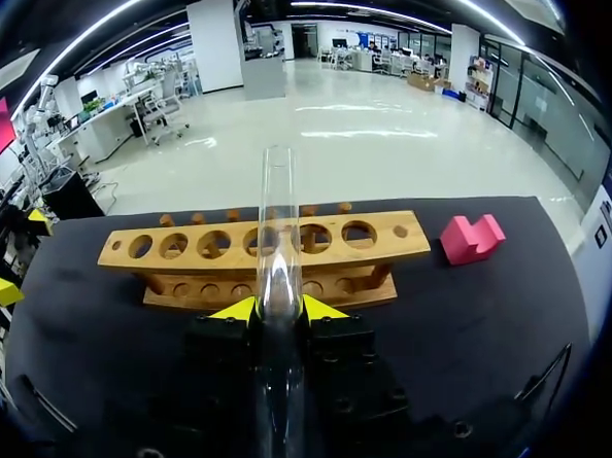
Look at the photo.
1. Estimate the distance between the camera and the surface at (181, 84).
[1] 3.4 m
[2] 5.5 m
1
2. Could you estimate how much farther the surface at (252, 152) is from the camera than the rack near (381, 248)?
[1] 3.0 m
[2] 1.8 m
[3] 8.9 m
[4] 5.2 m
2
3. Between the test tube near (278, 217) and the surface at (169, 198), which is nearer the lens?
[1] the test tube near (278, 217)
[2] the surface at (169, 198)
1
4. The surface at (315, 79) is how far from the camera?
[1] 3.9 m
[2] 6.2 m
1
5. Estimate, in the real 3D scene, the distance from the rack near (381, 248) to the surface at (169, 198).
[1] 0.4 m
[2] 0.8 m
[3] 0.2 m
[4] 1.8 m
4
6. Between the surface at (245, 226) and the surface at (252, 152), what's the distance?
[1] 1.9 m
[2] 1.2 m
1
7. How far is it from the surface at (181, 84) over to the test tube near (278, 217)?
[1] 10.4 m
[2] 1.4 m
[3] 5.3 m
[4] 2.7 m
3
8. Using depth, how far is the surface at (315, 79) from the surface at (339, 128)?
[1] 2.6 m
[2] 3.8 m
1
